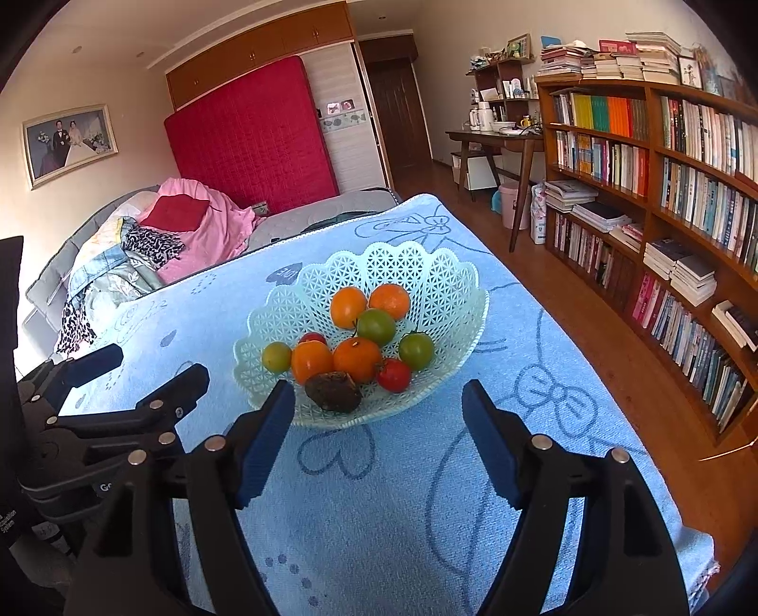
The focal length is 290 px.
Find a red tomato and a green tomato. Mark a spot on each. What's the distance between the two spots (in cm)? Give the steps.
Red tomato: at (393, 375), depth ~ 21.0 cm
Green tomato: at (417, 347), depth ~ 22.2 cm
Gap across the image ~ 2.7 cm
Depth gap = 22.2 - 21.0 = 1.2 cm
Distance = sqrt(gap across the image**2 + depth gap**2) = sqrt(2.7**2 + 1.2**2) = 3.0 cm
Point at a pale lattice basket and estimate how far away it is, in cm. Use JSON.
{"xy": [448, 302], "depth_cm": 25.8}
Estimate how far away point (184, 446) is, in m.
0.220
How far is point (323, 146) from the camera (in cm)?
264.0
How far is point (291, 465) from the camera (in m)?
0.193
